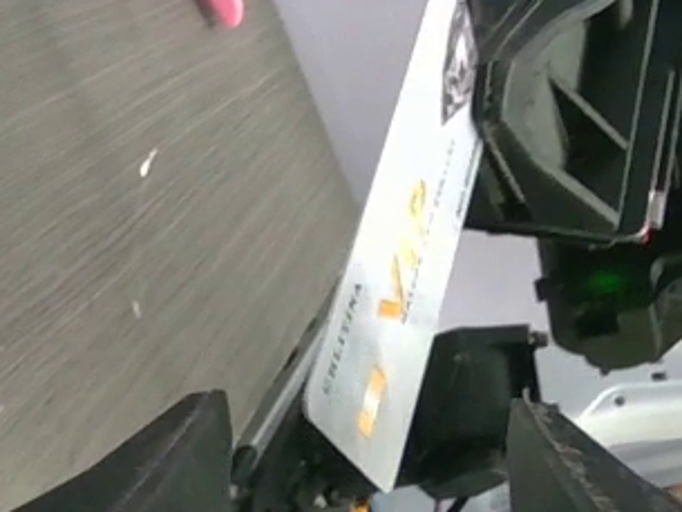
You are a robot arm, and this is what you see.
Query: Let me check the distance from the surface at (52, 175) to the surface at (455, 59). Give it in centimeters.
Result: That's roughly 30.4 centimeters.
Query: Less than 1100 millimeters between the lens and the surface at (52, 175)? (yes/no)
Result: Yes.
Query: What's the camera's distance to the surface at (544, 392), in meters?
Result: It's roughly 0.530 meters from the lens.
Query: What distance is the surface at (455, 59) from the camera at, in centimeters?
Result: 17.9 centimeters from the camera.
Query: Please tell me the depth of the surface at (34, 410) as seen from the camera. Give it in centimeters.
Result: Roughly 38.9 centimeters.
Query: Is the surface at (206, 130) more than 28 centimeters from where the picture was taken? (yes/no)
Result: Yes.
